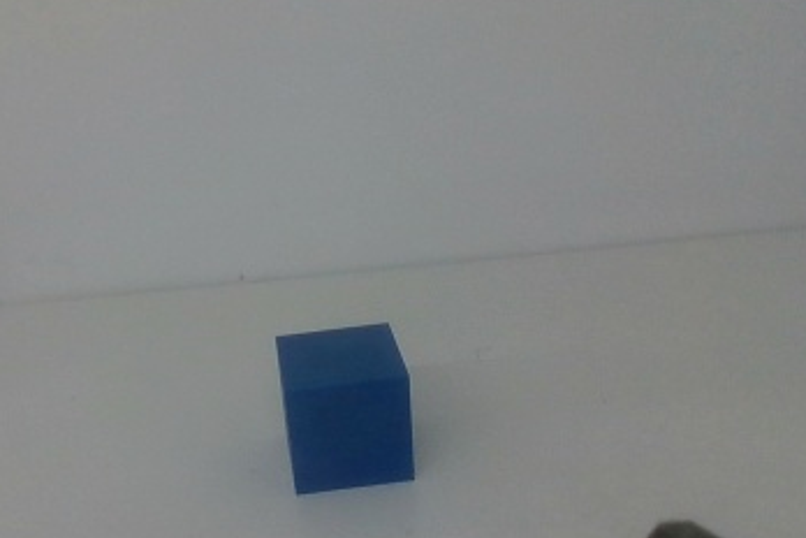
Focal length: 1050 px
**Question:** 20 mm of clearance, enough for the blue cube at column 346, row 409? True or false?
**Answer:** false

